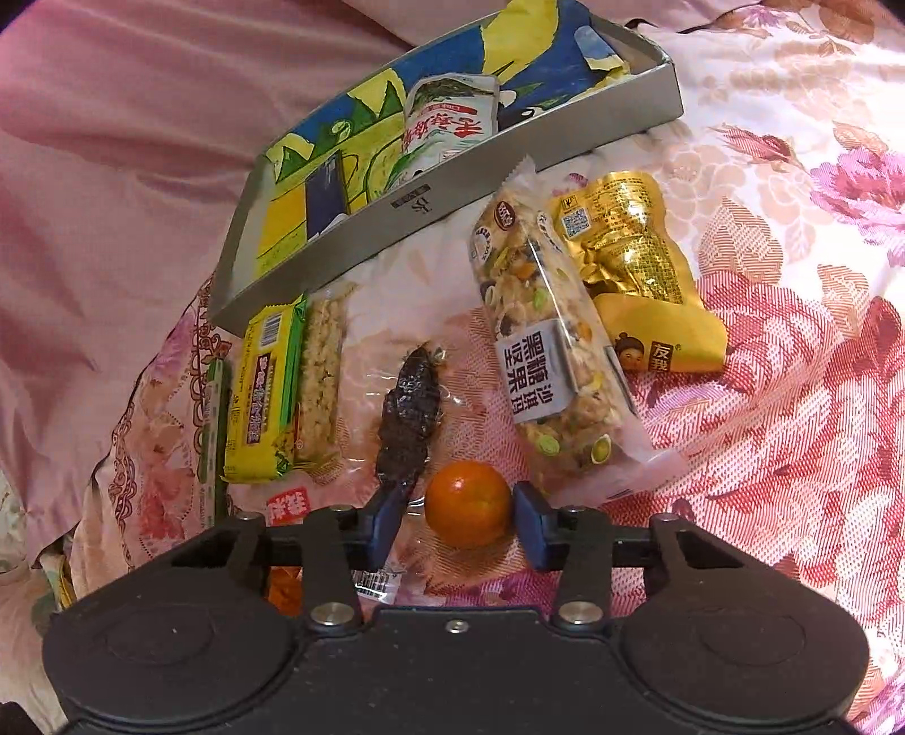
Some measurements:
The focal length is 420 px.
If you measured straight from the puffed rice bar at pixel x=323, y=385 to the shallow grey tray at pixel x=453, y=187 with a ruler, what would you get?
Roughly 0.130 m in a straight line.
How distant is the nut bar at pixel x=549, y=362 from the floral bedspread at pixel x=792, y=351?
Somewhere around 0.092 m.
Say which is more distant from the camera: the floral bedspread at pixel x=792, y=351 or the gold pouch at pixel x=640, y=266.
I think the gold pouch.
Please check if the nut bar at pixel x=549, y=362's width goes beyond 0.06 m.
no
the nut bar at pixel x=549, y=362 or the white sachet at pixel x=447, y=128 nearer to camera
The nut bar is the nearer one.
